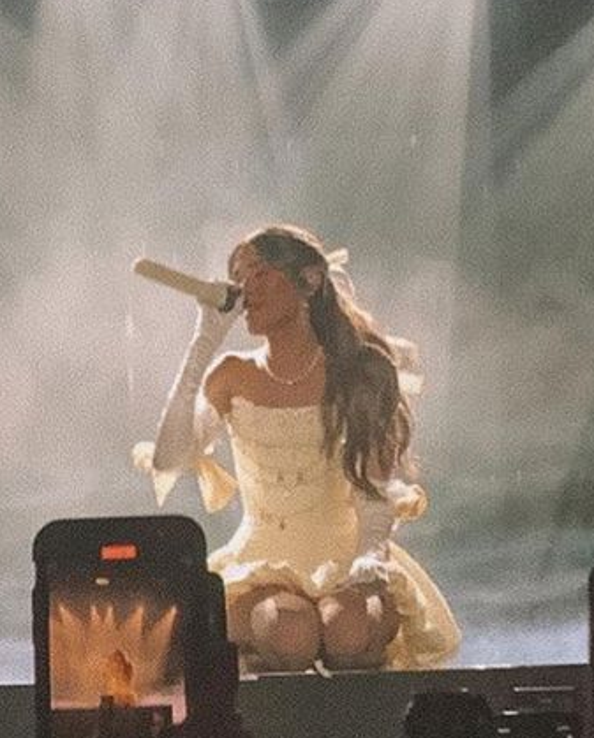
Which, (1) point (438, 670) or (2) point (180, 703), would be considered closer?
(2) point (180, 703)

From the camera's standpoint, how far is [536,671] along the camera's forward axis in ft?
12.7

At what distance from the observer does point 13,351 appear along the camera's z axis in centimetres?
595

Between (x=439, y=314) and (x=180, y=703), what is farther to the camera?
(x=439, y=314)

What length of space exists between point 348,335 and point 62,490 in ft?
4.43

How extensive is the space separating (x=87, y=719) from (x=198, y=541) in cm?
22

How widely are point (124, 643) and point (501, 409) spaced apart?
462 centimetres

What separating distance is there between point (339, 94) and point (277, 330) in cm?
143

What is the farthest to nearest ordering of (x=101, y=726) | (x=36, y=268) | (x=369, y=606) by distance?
(x=36, y=268) → (x=369, y=606) → (x=101, y=726)

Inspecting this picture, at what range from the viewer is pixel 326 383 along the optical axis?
4.97 metres

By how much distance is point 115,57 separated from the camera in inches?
239

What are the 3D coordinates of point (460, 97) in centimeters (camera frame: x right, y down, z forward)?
(56, -93, 621)

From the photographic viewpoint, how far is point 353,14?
617cm

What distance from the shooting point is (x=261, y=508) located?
5.00 meters

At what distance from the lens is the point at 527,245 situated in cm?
618

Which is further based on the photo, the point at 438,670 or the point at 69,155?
the point at 69,155

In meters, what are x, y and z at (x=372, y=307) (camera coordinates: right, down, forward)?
(0.25, -0.20, 6.04)

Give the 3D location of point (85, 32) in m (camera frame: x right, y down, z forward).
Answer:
(-0.71, -1.13, 6.06)

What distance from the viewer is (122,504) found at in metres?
5.81

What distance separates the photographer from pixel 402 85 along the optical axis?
244 inches

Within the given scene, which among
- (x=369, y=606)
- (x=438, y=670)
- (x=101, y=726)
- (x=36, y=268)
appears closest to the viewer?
(x=101, y=726)

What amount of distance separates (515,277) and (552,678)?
2.49 metres

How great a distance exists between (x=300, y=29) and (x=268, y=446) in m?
1.77
